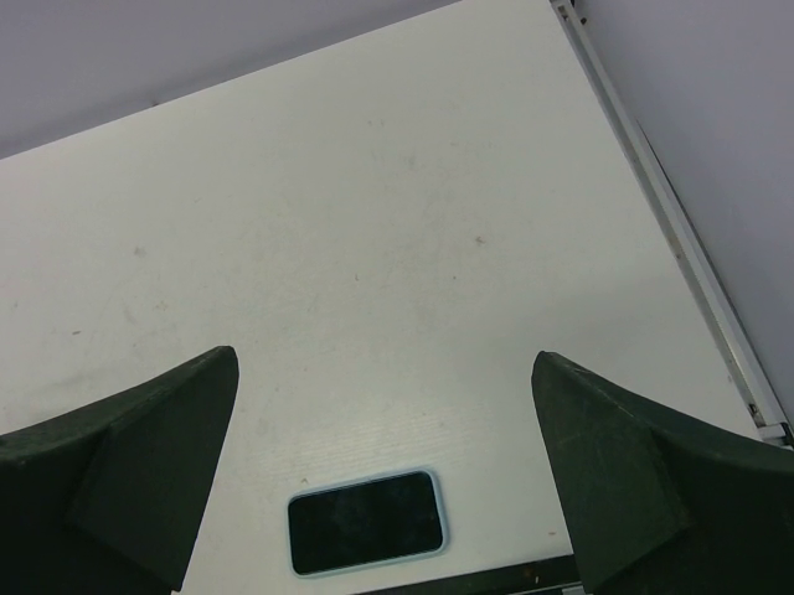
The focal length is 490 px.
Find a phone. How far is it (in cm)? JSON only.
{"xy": [374, 521], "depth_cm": 45.6}
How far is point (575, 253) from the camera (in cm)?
51.4
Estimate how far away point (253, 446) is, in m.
0.515
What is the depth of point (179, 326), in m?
0.594
